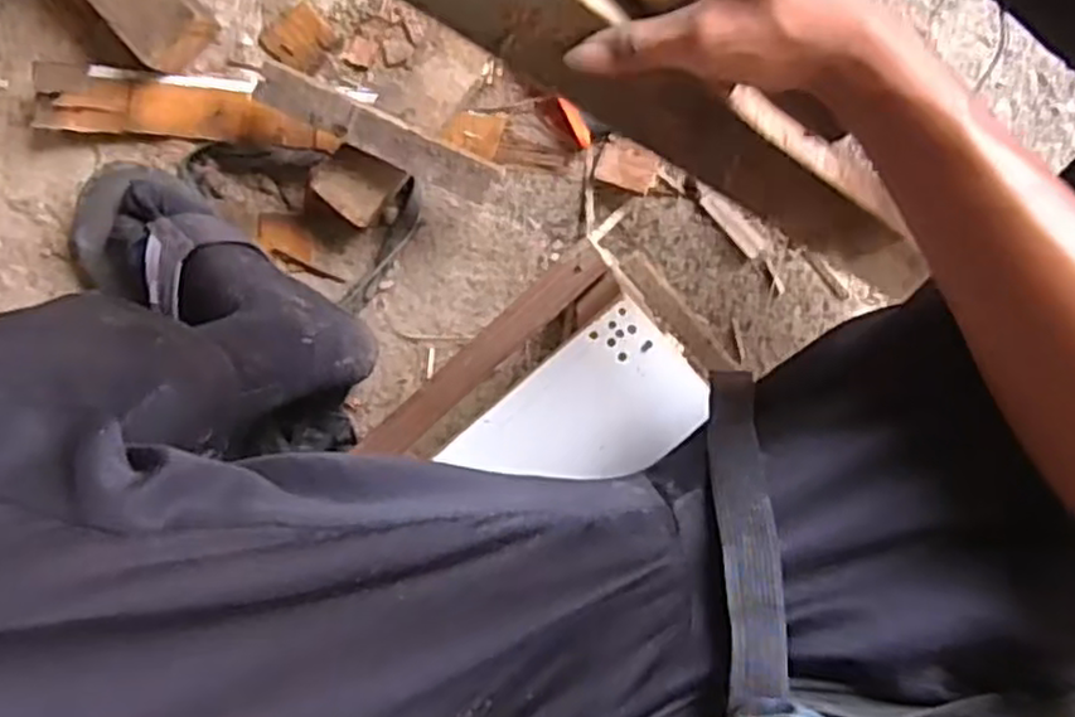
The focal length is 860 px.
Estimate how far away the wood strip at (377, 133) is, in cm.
69.0
